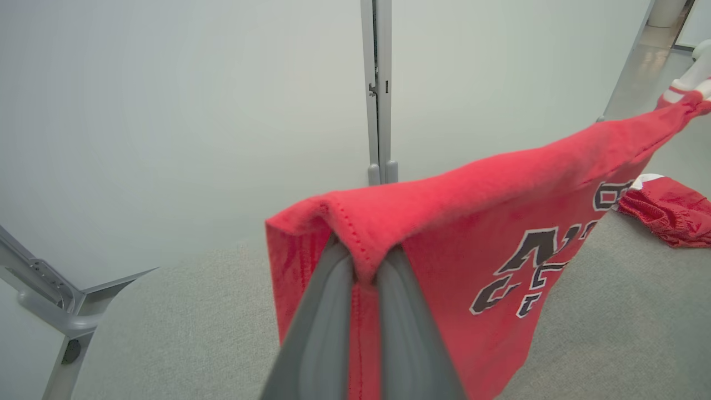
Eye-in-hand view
What is the distance between the camera and pixel (104, 181)? Use centimeters. A rough figure will do. Answer: 64 cm
What depth does the camera see pixel (340, 174) at? Use centimeters. A rough figure will do. Answer: 88 cm
Give the depth of pixel (205, 155) relative to the camera. Use centimeters. A rough figure will do. Answer: 70 cm
What's the z-distance of pixel (266, 340) from the camera? Use centimeters. A rough figure will do. Answer: 34 cm
If you stretched a string from pixel (266, 340) straight to pixel (205, 155), how long would it be? Use centimeters. A rough figure will do. Answer: 53 cm
